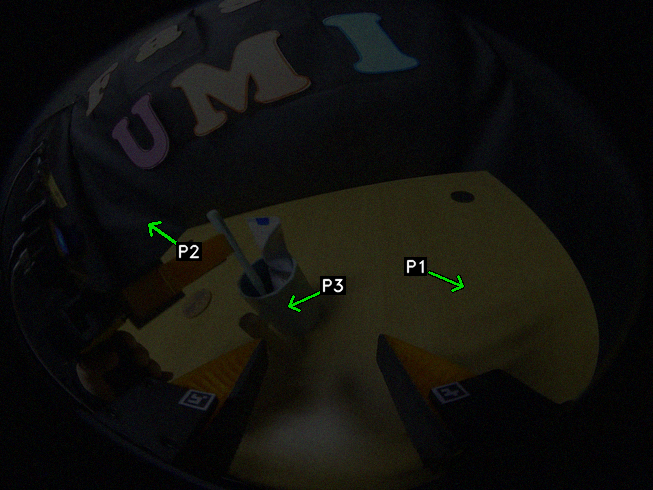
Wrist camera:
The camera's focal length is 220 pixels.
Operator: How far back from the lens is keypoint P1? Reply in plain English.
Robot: The range from the camera to keypoint P1 is 25.3 centimeters.
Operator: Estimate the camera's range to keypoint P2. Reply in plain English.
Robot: From the lens, keypoint P2 is about 64.7 centimeters away.
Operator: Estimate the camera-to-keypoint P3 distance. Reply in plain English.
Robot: Keypoint P3 has a depth from the camera of 24.0 centimeters.
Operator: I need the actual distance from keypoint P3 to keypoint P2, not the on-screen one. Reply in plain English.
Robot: The distance of keypoint P3 from keypoint P2 is about 79.3 centimeters.
